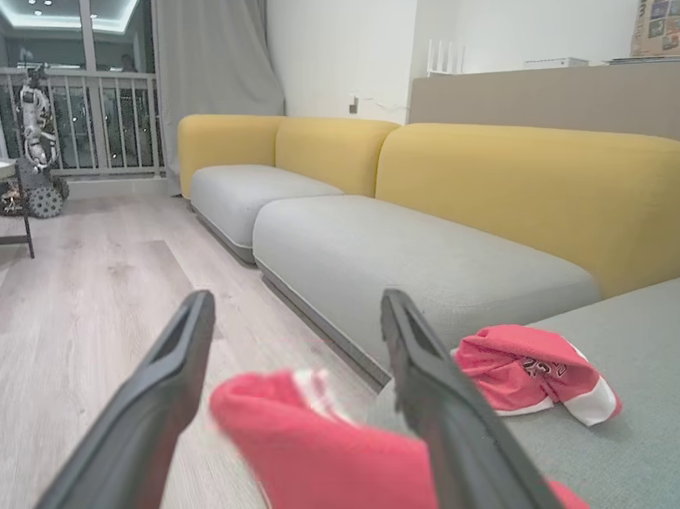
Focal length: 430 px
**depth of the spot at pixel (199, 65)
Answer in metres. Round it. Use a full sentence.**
The depth of the spot at pixel (199, 65) is 3.4 m.

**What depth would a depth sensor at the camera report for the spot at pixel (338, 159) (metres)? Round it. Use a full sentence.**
Seen from the camera, the spot at pixel (338, 159) lies at a depth of 2.3 m.

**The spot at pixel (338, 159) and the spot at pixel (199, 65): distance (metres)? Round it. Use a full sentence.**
The actual distance between the spot at pixel (338, 159) and the spot at pixel (199, 65) is close to 1.8 m.

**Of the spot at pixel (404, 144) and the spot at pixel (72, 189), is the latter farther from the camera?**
Yes

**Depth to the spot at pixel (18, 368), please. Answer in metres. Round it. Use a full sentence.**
The scene depth at the spot at pixel (18, 368) is 1.1 m.

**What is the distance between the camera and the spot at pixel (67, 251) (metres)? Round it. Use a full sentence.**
The spot at pixel (67, 251) is at a depth of 2.1 m.

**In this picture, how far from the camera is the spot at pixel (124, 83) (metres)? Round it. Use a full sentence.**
Relative to the camera, the spot at pixel (124, 83) sits at a depth of 3.4 m.

